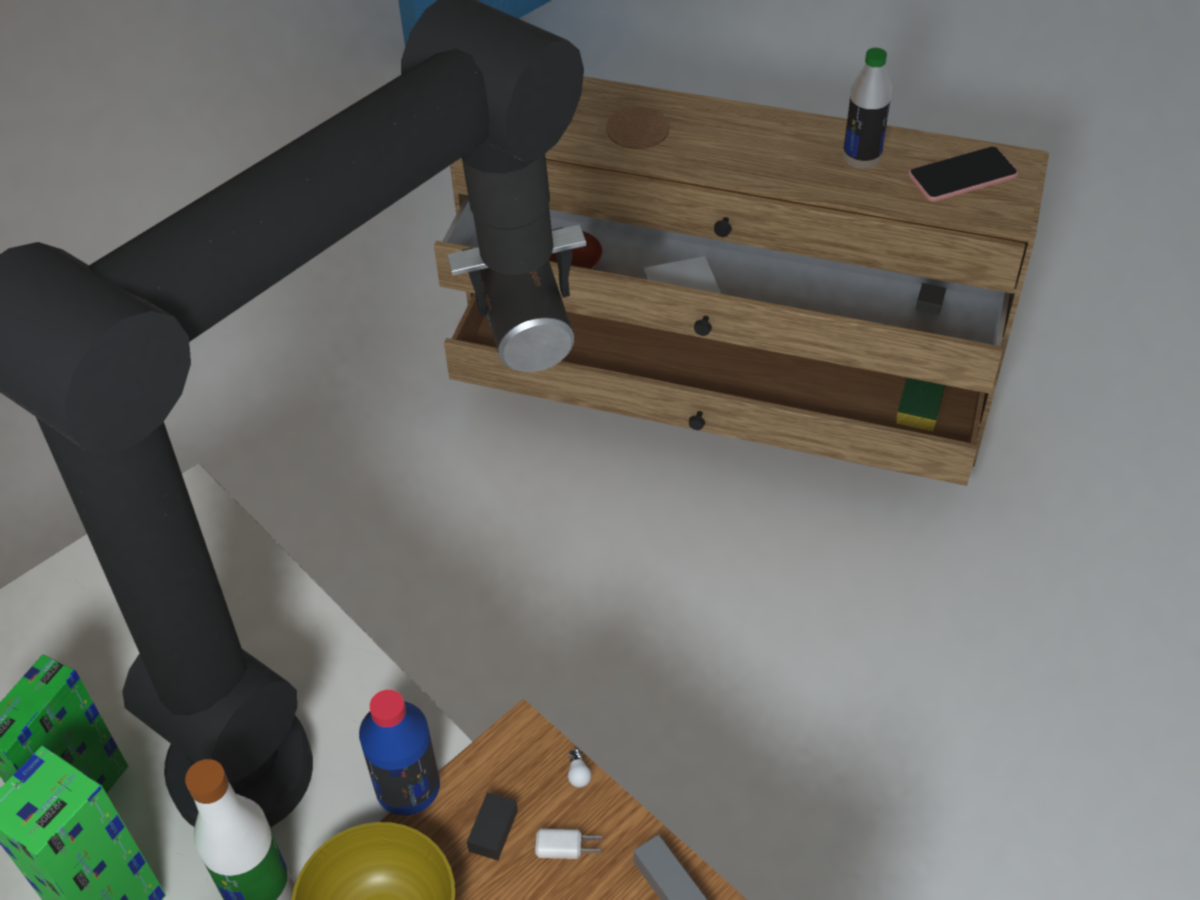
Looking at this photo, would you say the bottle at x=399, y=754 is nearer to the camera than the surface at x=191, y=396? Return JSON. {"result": true}
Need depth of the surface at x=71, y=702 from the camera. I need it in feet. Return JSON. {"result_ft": 4.3}
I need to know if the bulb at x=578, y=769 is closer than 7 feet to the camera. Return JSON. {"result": true}
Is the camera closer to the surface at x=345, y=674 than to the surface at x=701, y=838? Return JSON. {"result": true}
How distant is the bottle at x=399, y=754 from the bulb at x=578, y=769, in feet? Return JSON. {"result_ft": 0.6}
